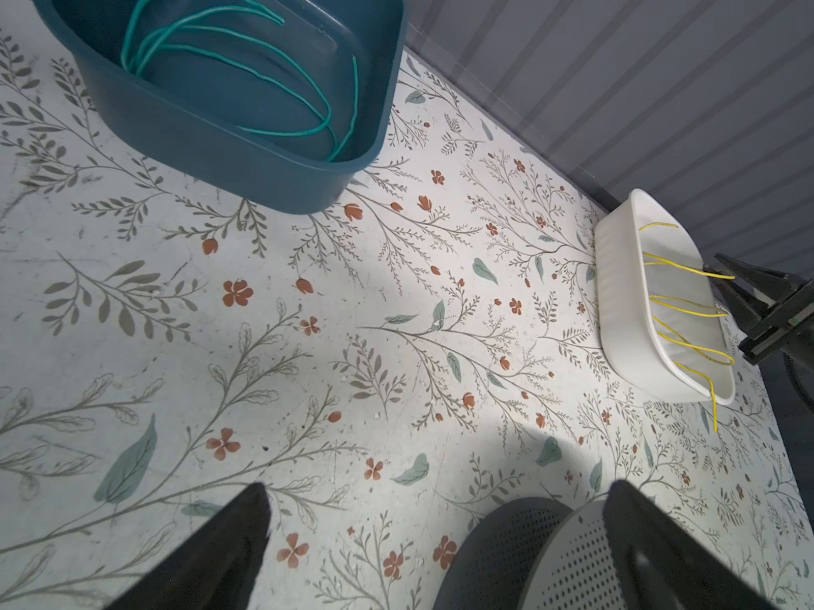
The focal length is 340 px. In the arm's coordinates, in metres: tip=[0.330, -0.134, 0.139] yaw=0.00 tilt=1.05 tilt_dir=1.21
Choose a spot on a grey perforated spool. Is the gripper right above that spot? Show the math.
Grey perforated spool: pixel (486, 577)
Going straight down, the gripper lands at: (314, 503)
Gap right in the picture ~ 0.111 m
Gap up in the picture ~ -0.040 m
Picture right, in the arm's axes = (cos(yaw), sin(yaw)) = (cos(0.00), sin(0.00)) = (1.000, 0.000)
Picture up, in the arm's axes = (-sin(yaw), cos(yaw)) = (0.000, 1.000)
Move = gap right * picture right + gap up * picture up = 0.111 * (1.000, 0.000) + (-0.040) * (0.000, 1.000) = (0.111, -0.040) m
New position = tip + move = (0.330, -0.134) + (0.111, -0.040) = (0.441, -0.174) m
Length of the move = sqrt(0.111**2 + (-0.040)**2) = 0.118 m
Lined up (within 0.02 m)? 0.118 >= 0.02, so no
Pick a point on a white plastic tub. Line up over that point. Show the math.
White plastic tub: pixel (642, 357)
Going straight down, the gripper lands at: (314, 503)
Gap right in the picture ~ 0.291 m
Gap up in the picture ~ 0.116 m
Picture right, in the arm's axes = (cos(yaw), sin(yaw)) = (cos(0.00), sin(0.00)) = (1.000, 0.000)
Picture up, in the arm's axes = (-sin(yaw), cos(yaw)) = (0.000, 1.000)
Move = gap right * picture right + gap up * picture up = 0.291 * (1.000, 0.000) + 0.116 * (0.000, 1.000) = (0.291, 0.116) m
New position = tip + move = (0.330, -0.134) + (0.291, 0.116) = (0.621, -0.018) m
Length of the move = sqrt(0.291**2 + 0.116**2) = 0.313 m
Lined up before the move (within 0.02 m)? 0.313 >= 0.02, so no
